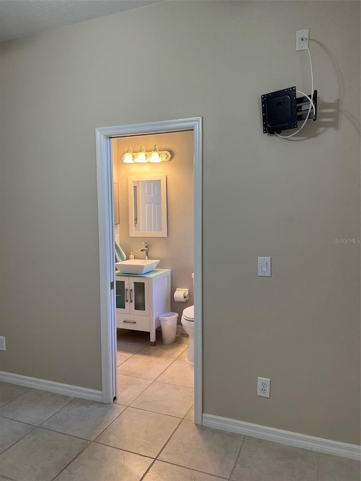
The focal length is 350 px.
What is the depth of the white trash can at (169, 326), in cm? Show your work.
Opposite edges: (168, 312), (168, 344)
True size ~ 34.4 cm
Size in the image = 344 - 312 = 32 px
Depth = focal length * true size / size in the image = 350 * 34.4 / 32 = 376.2 cm
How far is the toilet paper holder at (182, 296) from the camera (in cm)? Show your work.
Opposite edges: (173, 295), (189, 295)
True size ~ 17.4 cm
Size in the image = 189 - 173 = 16 px
Depth = focal length * true size / size in the image = 350 * 17.4 / 16 = 380.6 cm
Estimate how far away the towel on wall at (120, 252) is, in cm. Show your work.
Opposite edges: (116, 240), (117, 262)
True size ~ 25.5 cm
Size in the image = sqrt((117 - 116)**2 + (262 - 240)**2) = 22 px
Depth = focal length * true size / size in the image = 350 * 25.5 / 22 = 405.7 cm
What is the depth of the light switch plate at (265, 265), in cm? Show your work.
Opposite edges: (264, 256), (264, 277)
True size ~ 12.3 cm
Size in the image = 277 - 256 = 21 px
Depth = focal length * true size / size in the image = 350 * 12.3 / 21 = 205.0 cm
